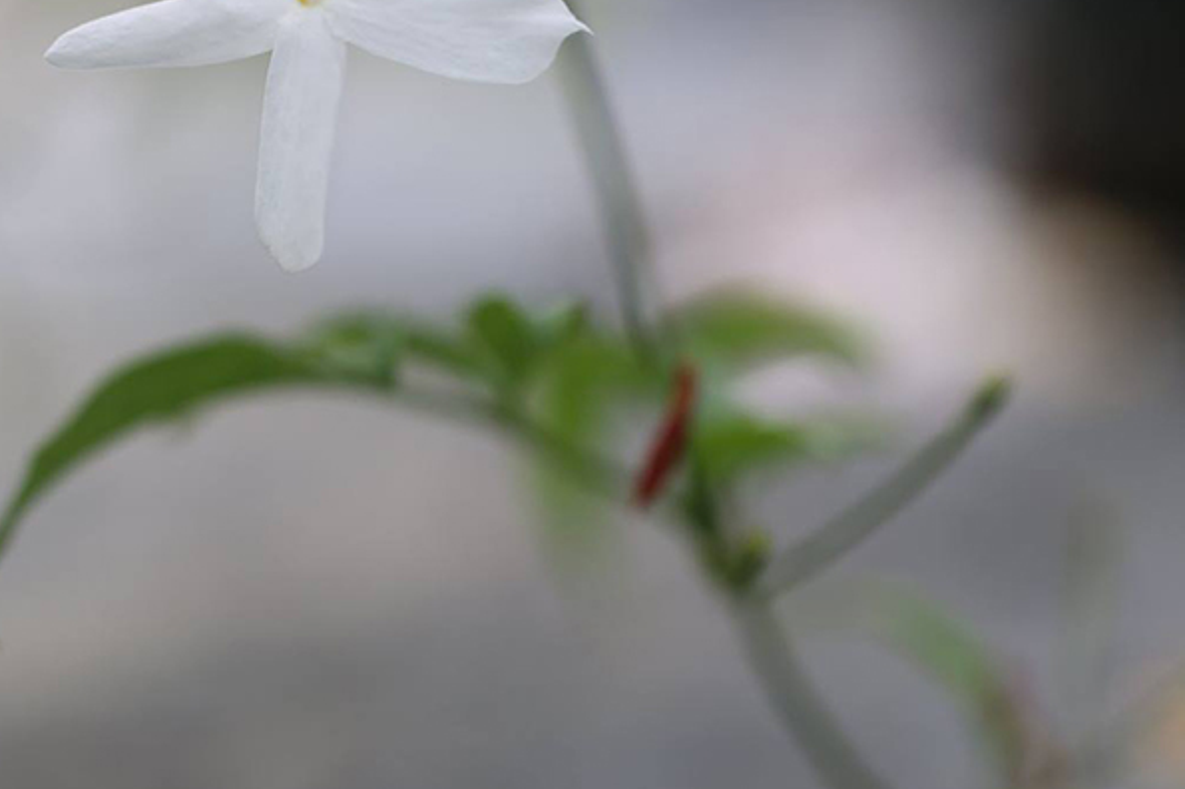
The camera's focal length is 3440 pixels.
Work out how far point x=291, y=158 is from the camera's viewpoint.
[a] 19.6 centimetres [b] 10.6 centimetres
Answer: [a] 19.6 centimetres
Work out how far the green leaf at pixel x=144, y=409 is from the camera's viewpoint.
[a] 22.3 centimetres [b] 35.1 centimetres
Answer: [a] 22.3 centimetres
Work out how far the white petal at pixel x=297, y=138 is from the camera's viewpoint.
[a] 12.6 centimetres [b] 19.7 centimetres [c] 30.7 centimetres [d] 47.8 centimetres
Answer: [b] 19.7 centimetres
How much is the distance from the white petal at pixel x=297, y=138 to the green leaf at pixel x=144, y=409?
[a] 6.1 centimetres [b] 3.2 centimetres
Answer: [b] 3.2 centimetres
